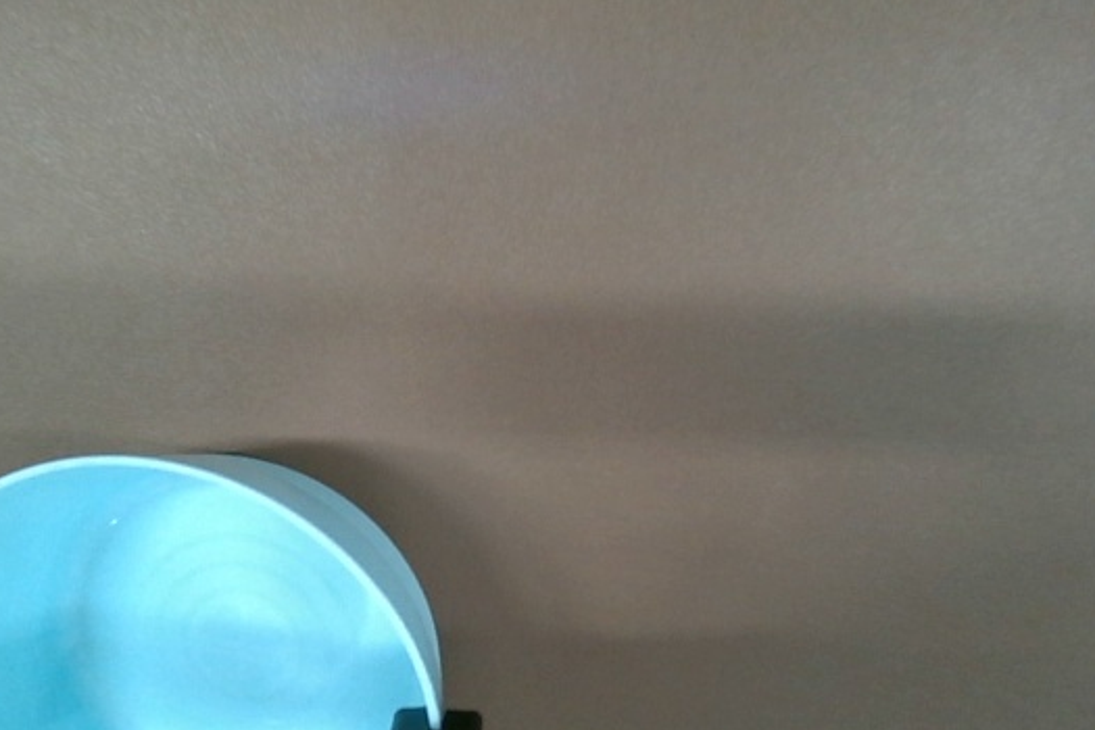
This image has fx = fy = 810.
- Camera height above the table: 17.9 centimeters
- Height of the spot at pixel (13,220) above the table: 0.0 centimeters
